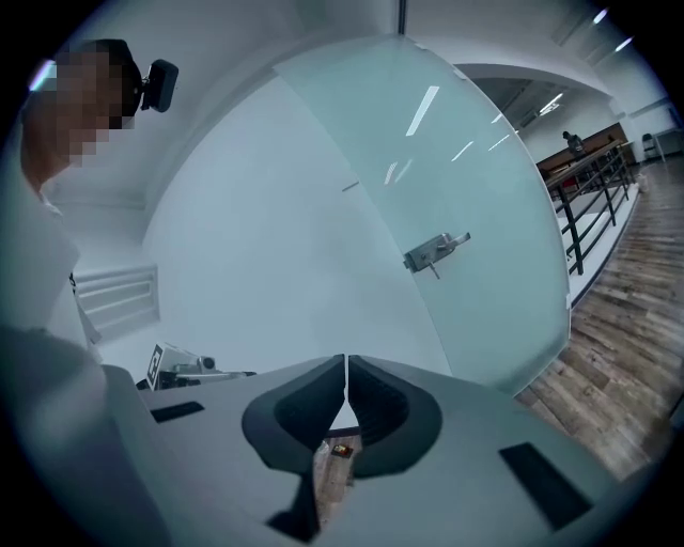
Question: How far from the camera would you say the spot at pixel column 375, row 218 is?
[A] 668 mm
[B] 152 mm
[C] 1399 mm
[D] 319 mm
Answer: A

Question: Guess how far the spot at pixel column 471, row 205 is from the lens.
[A] 94 mm
[B] 163 mm
[C] 485 mm
[D] 281 mm
Answer: C

Question: What's the depth to the spot at pixel column 391, row 187?
[A] 2186 mm
[B] 511 mm
[C] 1057 mm
[D] 4519 mm
Answer: B

Question: the spot at pixel column 476, row 343 further than 1000 mm from cam
[A] Yes
[B] No
Answer: B

Question: Depth comparison between the spot at pixel column 480, row 270 and the spot at pixel column 223, row 176: which is farther?
[A] the spot at pixel column 480, row 270
[B] the spot at pixel column 223, row 176
Answer: B

Question: Checking: how far is the spot at pixel column 412, row 157 from my camera right now?
[A] 493 mm
[B] 282 mm
[C] 161 mm
[D] 92 mm
Answer: A

Question: Using depth, how far is the spot at pixel column 391, row 187 from the spot at pixel column 375, row 218?
[A] 83 mm
[B] 40 mm
[C] 171 mm
Answer: C

